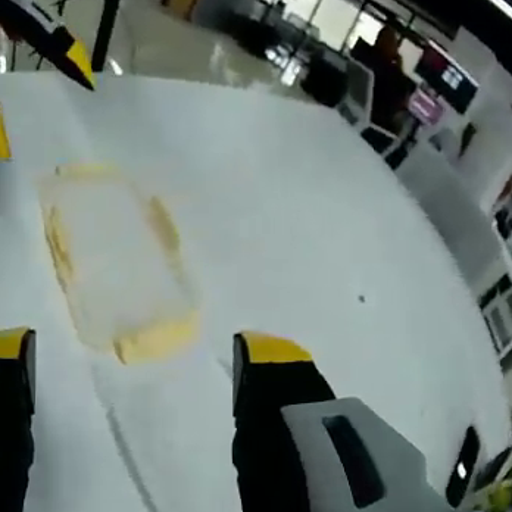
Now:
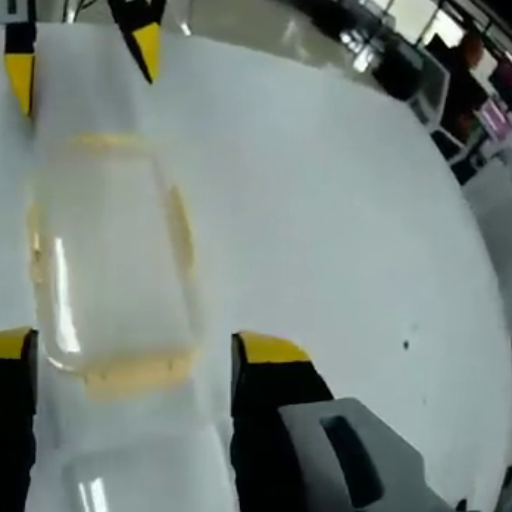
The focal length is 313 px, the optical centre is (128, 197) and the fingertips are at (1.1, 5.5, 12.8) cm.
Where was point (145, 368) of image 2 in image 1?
[158, 339]
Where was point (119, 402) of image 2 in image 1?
[143, 369]
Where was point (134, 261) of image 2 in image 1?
[131, 259]
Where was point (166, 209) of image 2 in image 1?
[149, 216]
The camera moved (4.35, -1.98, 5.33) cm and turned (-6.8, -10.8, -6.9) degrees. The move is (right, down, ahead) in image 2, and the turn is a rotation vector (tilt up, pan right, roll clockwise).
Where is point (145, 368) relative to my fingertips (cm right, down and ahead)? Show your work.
Same point in image 1: (158, 339)
Lens distortion: too large to triangulate
Estimated depth ≈ 17.3 cm
Right of the camera ≈ 1.0 cm
Down from the camera ≈ 10.5 cm
Offset = (right, down, depth) − fingertips = (1.0, 10.5, 17.3) − (1.1, 5.5, 12.8) = (-0.1, 5.0, 4.5) cm
Between the fingers? no
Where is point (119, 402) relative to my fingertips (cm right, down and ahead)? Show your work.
Same point in image 1: (143, 369)
Lens distortion: too large to triangulate
Estimated depth ≈ 16.0 cm
Right of the camera ≈ -0.5 cm
Down from the camera ≈ 12.4 cm
Offset = (right, down, depth) − fingertips = (-0.5, 12.4, 16.0) − (1.1, 5.5, 12.8) = (-1.6, 6.9, 3.2) cm
Between the fingers? no
